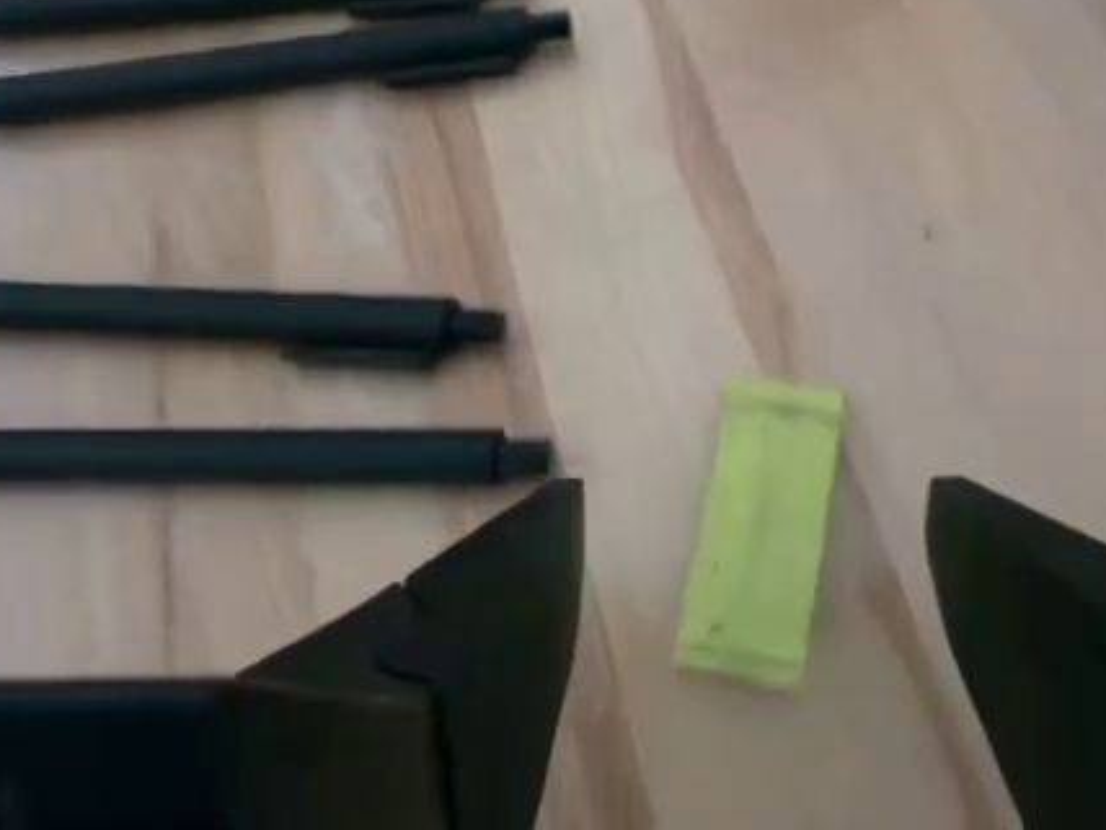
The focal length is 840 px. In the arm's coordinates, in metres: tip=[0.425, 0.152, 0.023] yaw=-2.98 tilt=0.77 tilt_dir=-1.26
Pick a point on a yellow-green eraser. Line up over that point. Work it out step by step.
Yellow-green eraser: pixel (753, 583)
Going straight down, the gripper lands at: (765, 551)
Error right in the picture ≈ -0.002 m
Error up in the picture ≈ -0.005 m
Picture right, in the arm's axes = (cos(yaw), sin(yaw)) = (cos(-2.98), sin(-2.98)) = (-0.987, -0.161)
Picture up, in the arm's axes = (-sin(yaw), cos(yaw)) = (0.161, -0.987)
Move = error right × picture right + error up × picture up = -0.002 × (-0.987, -0.161) + (-0.005) × (0.161, -0.987) = (0.001, 0.005) m
New position = tip + move = (0.425, 0.152) + (0.001, 0.005) = (0.426, 0.157) m
Length of the move = √(0.001² + 0.005²) = 0.005 m
Lined up before moving (within 0.02 m)? 0.005 < 0.02, so yes
